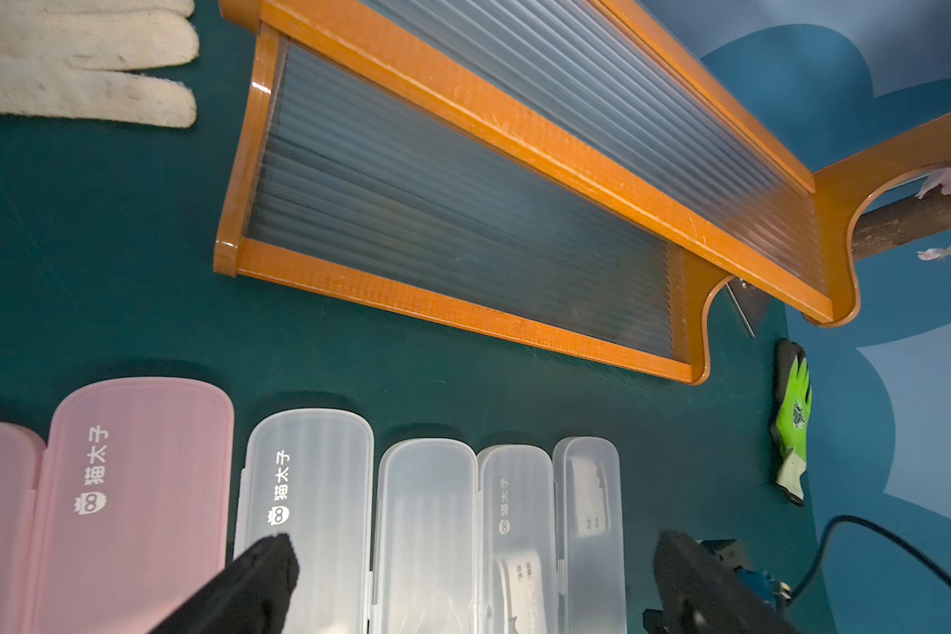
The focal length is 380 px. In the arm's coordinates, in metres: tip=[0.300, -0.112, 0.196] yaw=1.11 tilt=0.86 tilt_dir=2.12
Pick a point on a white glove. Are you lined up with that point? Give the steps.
White glove: at (47, 27)
Where the gripper would land if lowered straight down: (335, 472)
Offset right in the picture ≈ -0.163 m
Offset up in the picture ≈ 0.223 m
Picture right, in the arm's axes = (cos(yaw), sin(yaw)) = (cos(1.11), sin(1.11)) = (0.445, 0.896)
Picture up, in the arm's axes = (-sin(yaw), cos(yaw)) = (-0.896, 0.445)
Move = offset right × picture right + offset up × picture up = -0.163 × (0.445, 0.896) + 0.223 × (-0.896, 0.445) = (-0.272, -0.047) m
Target = tip + move = (0.300, -0.112) + (-0.272, -0.047) = (0.028, -0.159) m
Length of the move = √((-0.272)² + (-0.047)²) = 0.276 m
Lined up (within 0.02 m)? 0.276 ≥ 0.02, so no
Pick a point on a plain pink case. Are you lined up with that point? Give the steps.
Plain pink case: at (126, 558)
Where the gripper would land if lowered straight down: (335, 472)
Offset right in the picture ≈ -0.093 m
Offset up in the picture ≈ -0.031 m
Picture right, in the arm's axes = (cos(yaw), sin(yaw)) = (cos(1.11), sin(1.11)) = (0.445, 0.896)
Picture up, in the arm's axes = (-sin(yaw), cos(yaw)) = (-0.896, 0.445)
Move = offset right × picture right + offset up × picture up = -0.093 × (0.445, 0.896) + (-0.031) × (-0.896, 0.445) = (-0.014, -0.097) m
Target = tip + move = (0.300, -0.112) + (-0.014, -0.097) = (0.286, -0.209) m
Length of the move = √((-0.014)² + (-0.097)²) = 0.098 m
Lined up (within 0.02 m)? 0.098 ≥ 0.02, so no
